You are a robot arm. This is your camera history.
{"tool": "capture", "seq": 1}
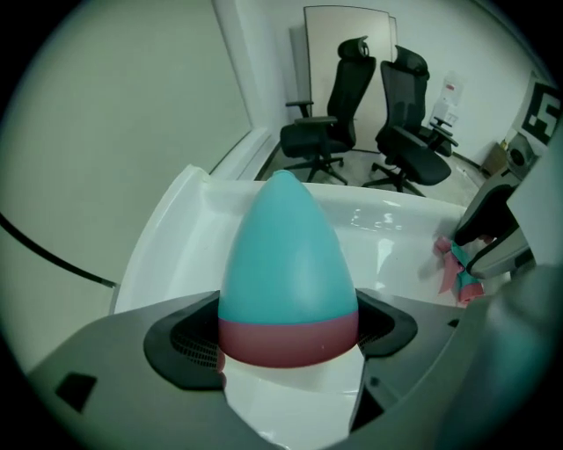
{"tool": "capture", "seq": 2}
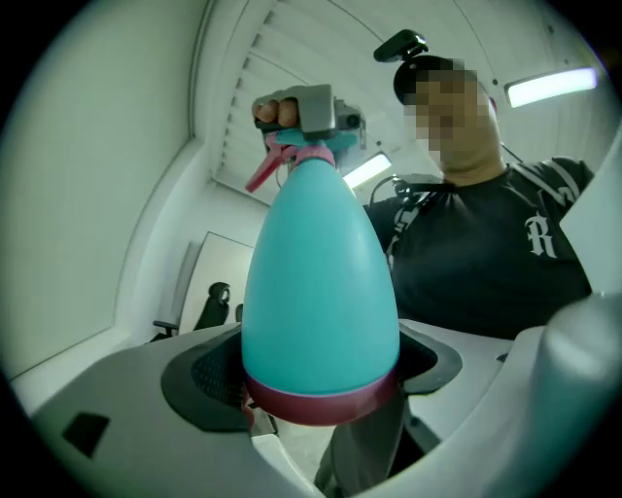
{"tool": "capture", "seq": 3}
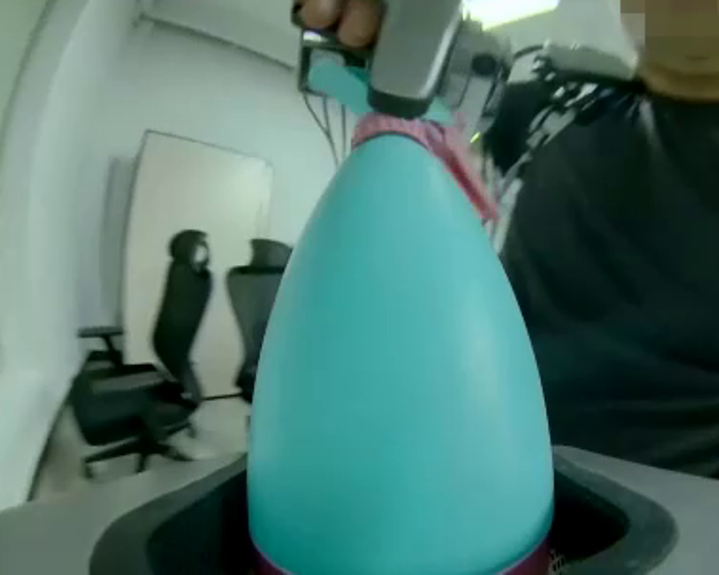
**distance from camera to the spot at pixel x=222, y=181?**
roughly 80.1 in

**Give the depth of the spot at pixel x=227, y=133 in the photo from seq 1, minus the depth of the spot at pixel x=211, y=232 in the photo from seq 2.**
-35.0 in

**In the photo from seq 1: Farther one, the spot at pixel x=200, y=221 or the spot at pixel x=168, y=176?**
the spot at pixel x=168, y=176

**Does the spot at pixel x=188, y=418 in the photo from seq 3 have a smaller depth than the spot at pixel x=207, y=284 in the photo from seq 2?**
yes

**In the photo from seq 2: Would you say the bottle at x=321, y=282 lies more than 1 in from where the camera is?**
yes

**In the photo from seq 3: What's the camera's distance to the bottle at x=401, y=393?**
roughly 2.2 in

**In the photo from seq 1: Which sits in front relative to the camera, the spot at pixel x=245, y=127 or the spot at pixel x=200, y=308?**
the spot at pixel x=200, y=308

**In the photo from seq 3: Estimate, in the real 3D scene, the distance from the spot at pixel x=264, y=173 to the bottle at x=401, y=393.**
roughly 98.1 in

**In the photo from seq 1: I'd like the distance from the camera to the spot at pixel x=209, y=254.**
roughly 6.1 in

